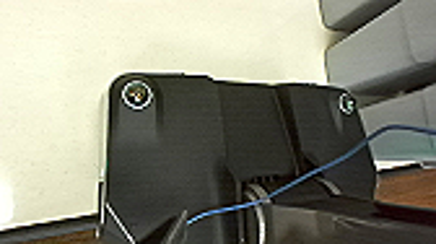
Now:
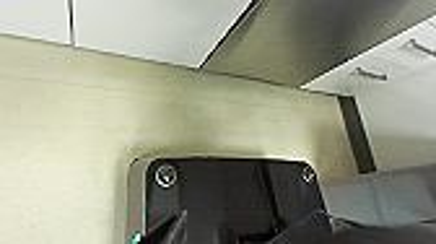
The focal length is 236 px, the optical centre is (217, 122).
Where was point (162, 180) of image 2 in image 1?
[131, 100]
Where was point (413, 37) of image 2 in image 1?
out of view
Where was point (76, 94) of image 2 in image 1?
[43, 11]
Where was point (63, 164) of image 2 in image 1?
[34, 95]
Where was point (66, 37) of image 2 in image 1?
out of view
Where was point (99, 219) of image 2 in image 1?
[82, 158]
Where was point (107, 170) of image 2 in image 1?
[88, 103]
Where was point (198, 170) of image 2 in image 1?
[186, 89]
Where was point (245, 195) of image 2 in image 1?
[255, 128]
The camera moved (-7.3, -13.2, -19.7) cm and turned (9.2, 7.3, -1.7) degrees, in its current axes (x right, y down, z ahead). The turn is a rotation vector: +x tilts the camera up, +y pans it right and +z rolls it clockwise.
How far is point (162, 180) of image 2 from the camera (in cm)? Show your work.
In image 1: (131, 100)
Lens distortion: small
Without the rotation = (131, 100) rotated by (-9.2, -7.3, 1.7) degrees = (96, 135)
Shift in x = 96 − 162 = -66 px
Pixels from centre = 96 − 217 = -121 px
Depth = (focal length × move right − pixels from centre × move ahead) / shift = (236 × (-7.3) − (-121) × (-19.7)) / (-66) = (-1722.8 − 2383.7) / (-66) = -4106.5 / (-66) = 62.2 cm
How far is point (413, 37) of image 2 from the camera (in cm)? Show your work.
In image 1: out of view, so can't triangulate
Estimated depth ≈ 97.7 cm
